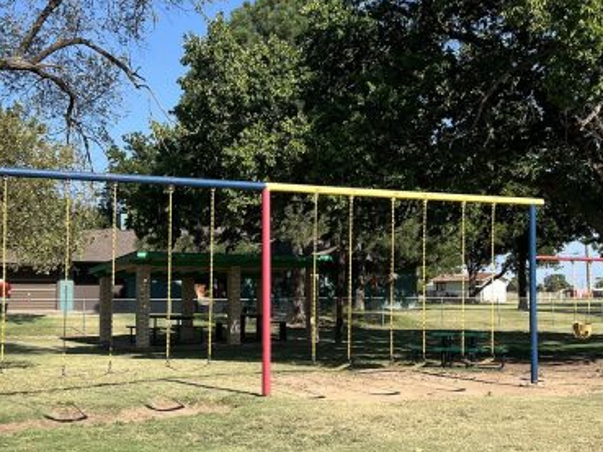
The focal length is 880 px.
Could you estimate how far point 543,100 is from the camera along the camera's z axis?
1835 cm

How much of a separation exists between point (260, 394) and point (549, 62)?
7057 mm

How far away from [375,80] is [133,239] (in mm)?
40860

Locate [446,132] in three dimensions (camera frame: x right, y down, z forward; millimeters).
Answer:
(3047, -1941, 18548)

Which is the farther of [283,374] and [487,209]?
[487,209]

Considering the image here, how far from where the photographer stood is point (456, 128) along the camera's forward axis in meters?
18.4

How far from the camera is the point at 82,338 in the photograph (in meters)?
28.1

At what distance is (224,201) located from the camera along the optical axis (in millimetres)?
28009

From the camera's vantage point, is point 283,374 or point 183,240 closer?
point 283,374

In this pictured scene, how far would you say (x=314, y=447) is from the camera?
29.1ft

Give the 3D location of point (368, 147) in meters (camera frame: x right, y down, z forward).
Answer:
(1.38, -1.61, 18.28)

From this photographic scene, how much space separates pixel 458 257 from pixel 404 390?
135ft

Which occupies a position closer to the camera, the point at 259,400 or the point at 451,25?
the point at 259,400

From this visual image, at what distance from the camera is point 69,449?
8709 millimetres

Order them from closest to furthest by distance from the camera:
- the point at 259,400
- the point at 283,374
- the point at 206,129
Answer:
the point at 259,400 → the point at 283,374 → the point at 206,129

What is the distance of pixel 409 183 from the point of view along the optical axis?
60.5ft

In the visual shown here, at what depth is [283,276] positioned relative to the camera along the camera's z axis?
39302 millimetres

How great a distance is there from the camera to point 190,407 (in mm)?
11827

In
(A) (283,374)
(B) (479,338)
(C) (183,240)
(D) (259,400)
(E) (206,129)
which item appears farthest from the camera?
(C) (183,240)

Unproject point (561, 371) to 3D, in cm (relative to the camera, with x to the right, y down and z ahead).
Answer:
(513, 287, 1718)

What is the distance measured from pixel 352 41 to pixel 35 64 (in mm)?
6589

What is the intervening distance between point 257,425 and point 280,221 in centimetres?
2778

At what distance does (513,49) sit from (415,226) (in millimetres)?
29199
